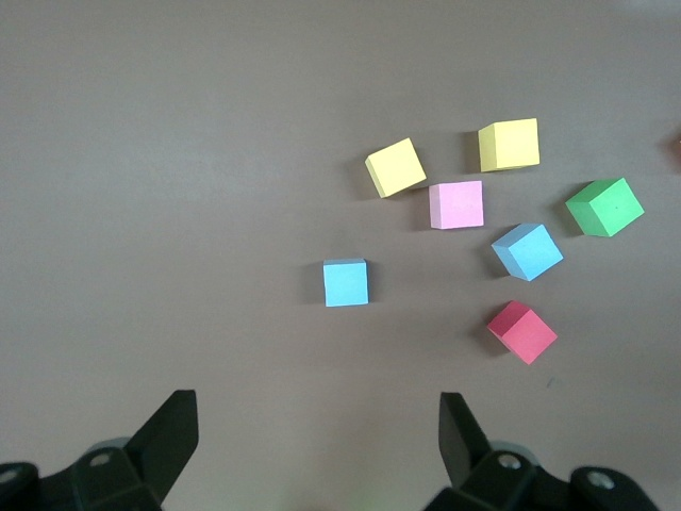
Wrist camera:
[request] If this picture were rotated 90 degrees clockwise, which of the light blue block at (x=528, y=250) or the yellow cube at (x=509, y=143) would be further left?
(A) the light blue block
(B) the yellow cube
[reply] (A) the light blue block
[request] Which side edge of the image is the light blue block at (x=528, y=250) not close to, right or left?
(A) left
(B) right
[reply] (A) left
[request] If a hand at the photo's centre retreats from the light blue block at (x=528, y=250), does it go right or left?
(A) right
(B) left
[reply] (B) left
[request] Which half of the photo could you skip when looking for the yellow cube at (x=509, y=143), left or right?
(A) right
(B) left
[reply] (B) left
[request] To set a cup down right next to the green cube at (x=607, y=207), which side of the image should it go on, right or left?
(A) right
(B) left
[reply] (A) right
